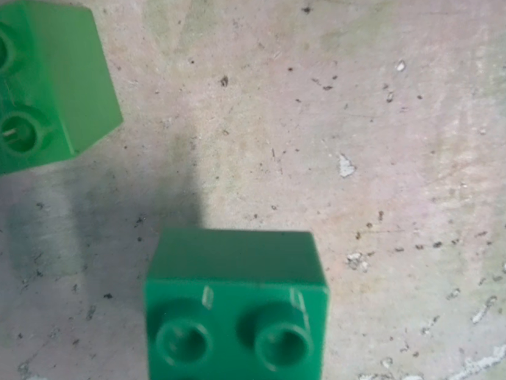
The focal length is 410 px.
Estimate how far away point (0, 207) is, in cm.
13.2
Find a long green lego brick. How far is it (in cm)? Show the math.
Pixel: (235, 290)
Endpoints: (148, 364), (321, 364)
Size in pixels = 321 - 148 = 173 px
Actual size ≈ 3.1 cm
Distance = focal length * actual size / size in pixels = 410 * 3.1 / 173 = 7.3 cm
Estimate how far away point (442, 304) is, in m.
0.14
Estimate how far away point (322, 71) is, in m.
0.12
